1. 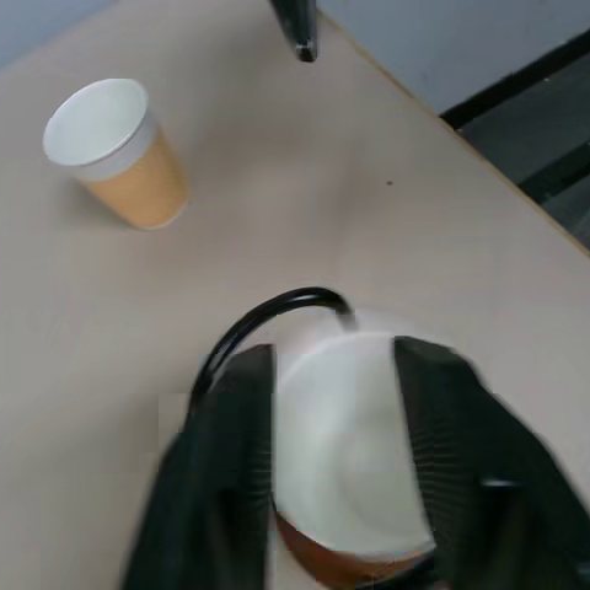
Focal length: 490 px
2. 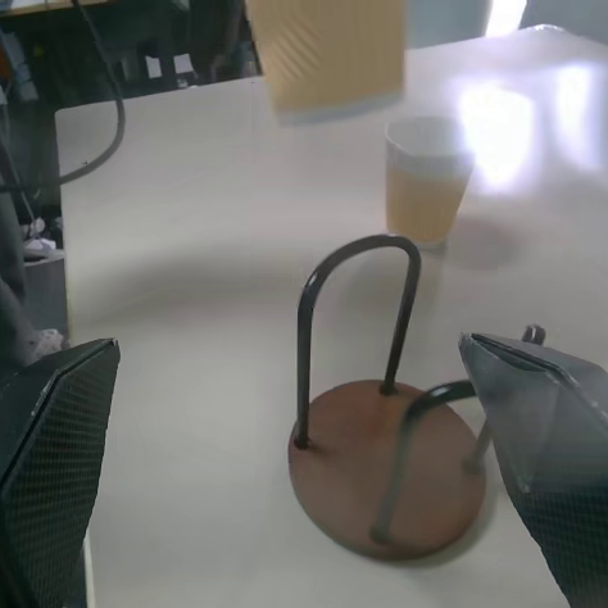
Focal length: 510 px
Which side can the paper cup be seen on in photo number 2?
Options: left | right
right

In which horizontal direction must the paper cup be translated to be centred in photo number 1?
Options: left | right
right

